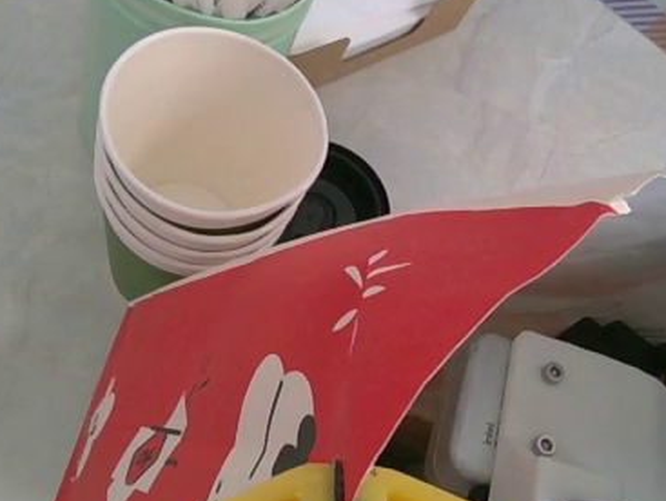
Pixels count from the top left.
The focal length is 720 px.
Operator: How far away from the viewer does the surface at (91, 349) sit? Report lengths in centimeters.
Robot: About 37.8 centimeters.
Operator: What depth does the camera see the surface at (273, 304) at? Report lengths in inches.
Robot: About 5.5 inches.
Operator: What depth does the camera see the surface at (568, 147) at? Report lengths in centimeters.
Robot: About 55.8 centimeters.
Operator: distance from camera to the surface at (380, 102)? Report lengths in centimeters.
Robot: About 51.5 centimeters.
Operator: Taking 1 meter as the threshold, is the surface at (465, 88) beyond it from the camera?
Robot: No.
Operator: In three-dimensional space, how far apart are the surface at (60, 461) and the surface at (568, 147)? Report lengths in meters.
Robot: About 0.423 meters.
